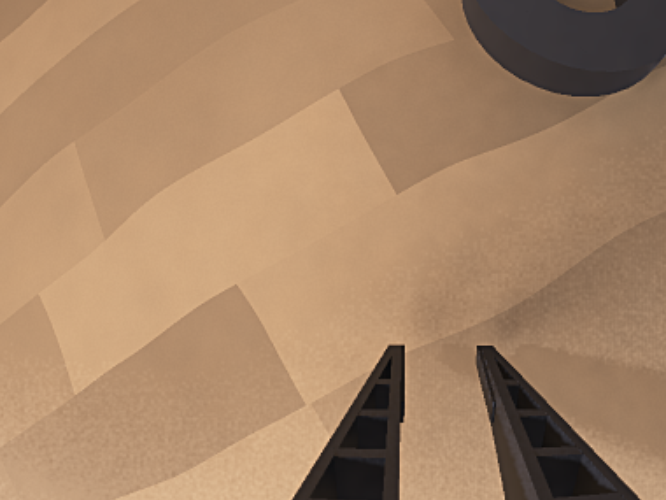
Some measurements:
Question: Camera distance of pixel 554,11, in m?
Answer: 0.121 m

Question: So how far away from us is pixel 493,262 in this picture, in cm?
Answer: 13.7 cm

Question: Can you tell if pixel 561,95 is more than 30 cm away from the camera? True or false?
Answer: false

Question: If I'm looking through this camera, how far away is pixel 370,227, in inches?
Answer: 5.7 in

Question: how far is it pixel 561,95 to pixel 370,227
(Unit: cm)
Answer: 6.9 cm

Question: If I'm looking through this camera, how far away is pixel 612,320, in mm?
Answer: 129 mm

